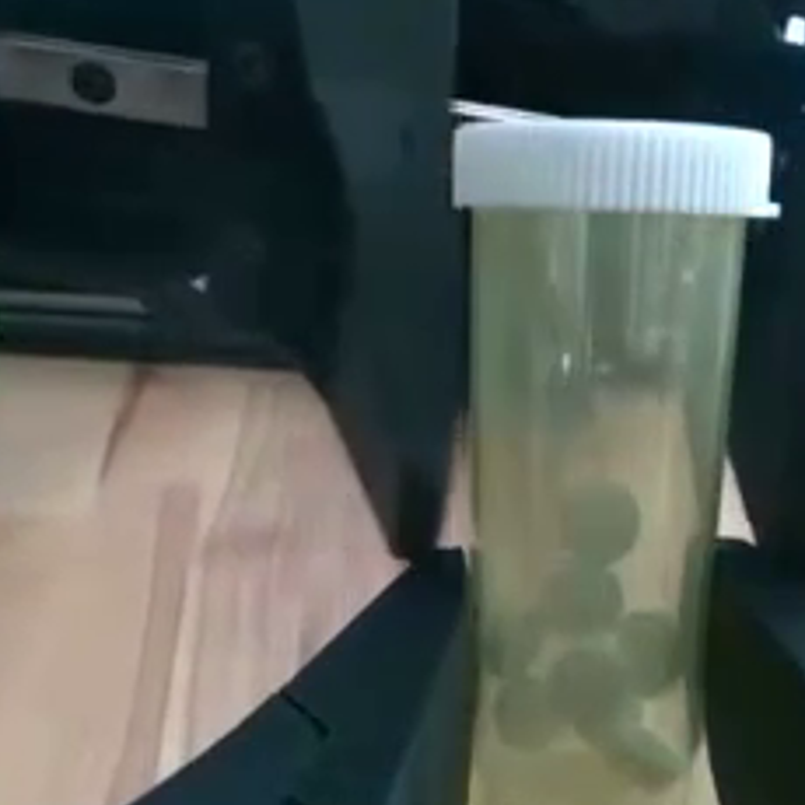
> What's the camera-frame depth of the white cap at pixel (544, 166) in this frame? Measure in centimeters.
Approximately 8.9 centimeters.
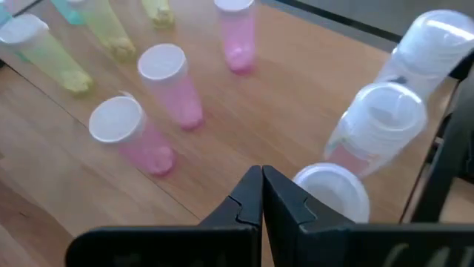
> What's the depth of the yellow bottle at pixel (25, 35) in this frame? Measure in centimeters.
Approximately 15.2 centimeters.
